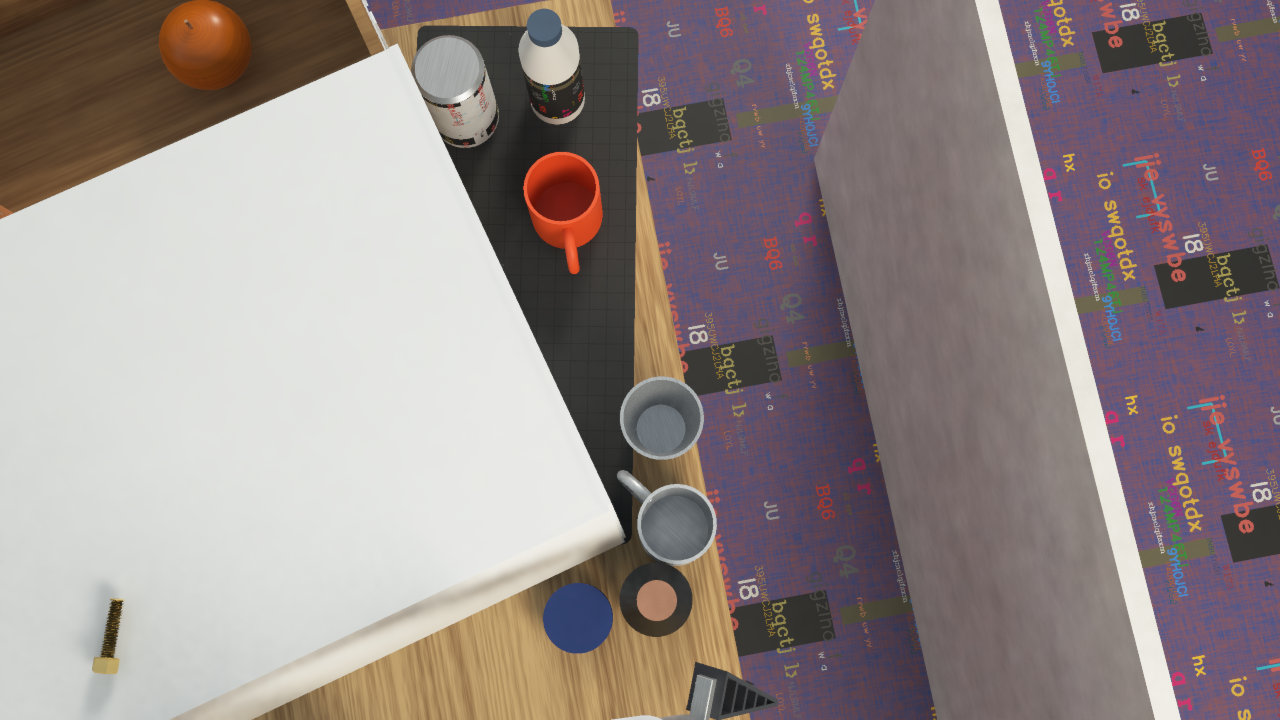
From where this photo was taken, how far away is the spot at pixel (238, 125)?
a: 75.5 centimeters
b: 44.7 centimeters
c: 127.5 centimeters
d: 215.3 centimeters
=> a
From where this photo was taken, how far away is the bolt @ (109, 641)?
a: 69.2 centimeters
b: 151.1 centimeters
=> a
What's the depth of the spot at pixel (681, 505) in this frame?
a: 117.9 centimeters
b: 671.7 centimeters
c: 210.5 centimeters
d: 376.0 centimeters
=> a
